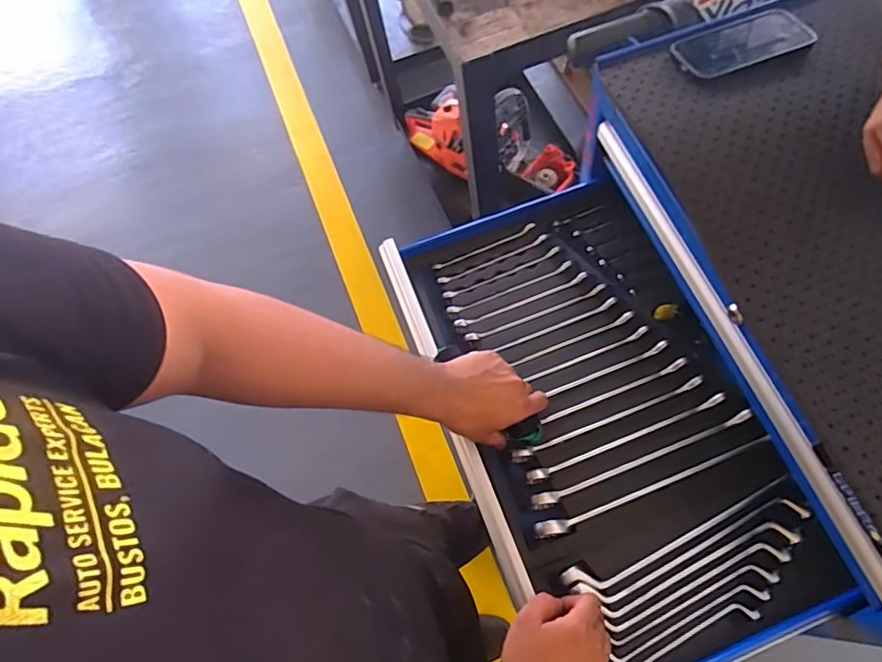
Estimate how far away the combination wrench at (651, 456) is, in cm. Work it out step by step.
Edges: (532, 493), (751, 411)
Physical size across the view ≈ 27.0 cm
Size in the image = √((751 − 532)² + (493 − 411)²) = 234 px
Focal length ≈ 550 px
Depth = focal length × physical size ÷ size in the image = 550 × 27.0 ÷ 234 = 63.5 cm
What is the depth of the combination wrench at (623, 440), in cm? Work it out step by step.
Edges: (546, 474), (725, 396)
Physical size across the view ≈ 22.7 cm
Size in the image = √((725 − 546)² + (474 − 396)²) = 195 px
Depth = focal length × physical size ÷ size in the image = 550 × 22.7 ÷ 195 = 64.0 cm
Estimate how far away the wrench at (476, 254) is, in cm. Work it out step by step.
Edges: (434, 272), (535, 228)
Physical size across the view ≈ 14.7 cm
Size in the image = √((535 − 434)² + (272 − 228)²) = 110 px
Depth = focal length × physical size ÷ size in the image = 550 × 14.7 ÷ 110 = 73.5 cm
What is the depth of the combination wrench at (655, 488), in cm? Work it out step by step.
Edges: (564, 525), (768, 439)
Physical size across the view ≈ 24.5 cm
Size in the image = √((768 − 564)² + (525 − 439)²) = 221 px
Depth = focal length × physical size ÷ size in the image = 550 × 24.5 ÷ 221 = 61.0 cm
